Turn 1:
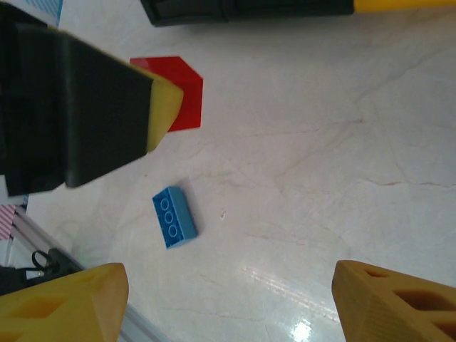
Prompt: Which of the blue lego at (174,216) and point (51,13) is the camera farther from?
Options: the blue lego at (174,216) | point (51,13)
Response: point (51,13)

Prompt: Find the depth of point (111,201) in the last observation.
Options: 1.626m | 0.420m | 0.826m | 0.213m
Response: 0.420m

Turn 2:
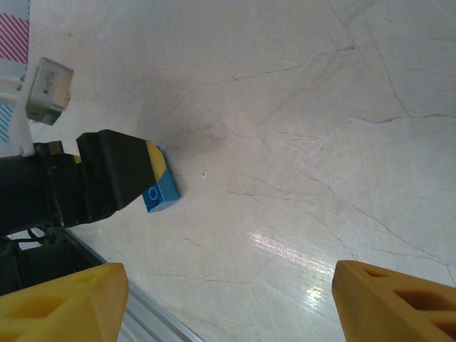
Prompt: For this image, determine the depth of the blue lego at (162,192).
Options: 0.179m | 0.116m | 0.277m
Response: 0.277m

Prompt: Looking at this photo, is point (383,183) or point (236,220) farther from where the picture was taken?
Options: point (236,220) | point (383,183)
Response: point (236,220)

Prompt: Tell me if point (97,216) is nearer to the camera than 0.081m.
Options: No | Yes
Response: No

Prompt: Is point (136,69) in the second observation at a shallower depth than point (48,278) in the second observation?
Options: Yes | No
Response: Yes

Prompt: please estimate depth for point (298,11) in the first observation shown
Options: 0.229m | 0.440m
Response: 0.229m

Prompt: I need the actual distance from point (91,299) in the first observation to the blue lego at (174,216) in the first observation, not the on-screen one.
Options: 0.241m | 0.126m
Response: 0.241m

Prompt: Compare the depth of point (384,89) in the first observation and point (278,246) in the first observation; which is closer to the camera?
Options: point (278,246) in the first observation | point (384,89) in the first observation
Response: point (384,89) in the first observation

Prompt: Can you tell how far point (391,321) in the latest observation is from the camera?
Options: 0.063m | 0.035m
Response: 0.063m

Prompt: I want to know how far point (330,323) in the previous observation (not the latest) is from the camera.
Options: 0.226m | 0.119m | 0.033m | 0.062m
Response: 0.226m

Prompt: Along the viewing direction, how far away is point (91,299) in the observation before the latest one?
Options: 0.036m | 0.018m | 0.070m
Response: 0.070m

